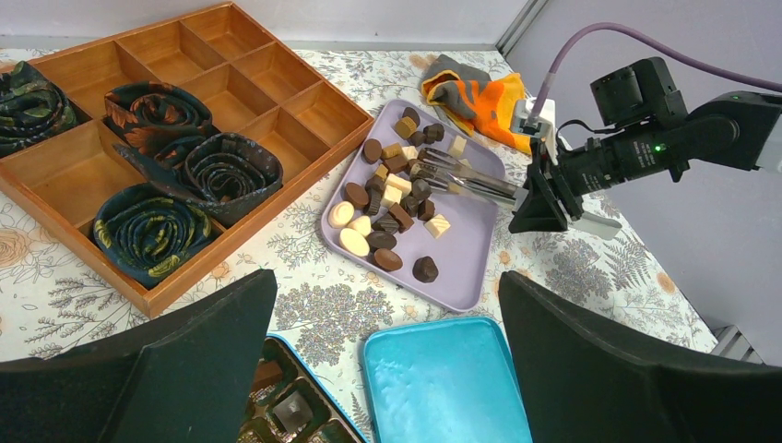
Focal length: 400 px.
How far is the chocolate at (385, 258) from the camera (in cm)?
46.5
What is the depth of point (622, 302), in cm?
62.1
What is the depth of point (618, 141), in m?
0.43
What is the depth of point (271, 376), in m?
0.34
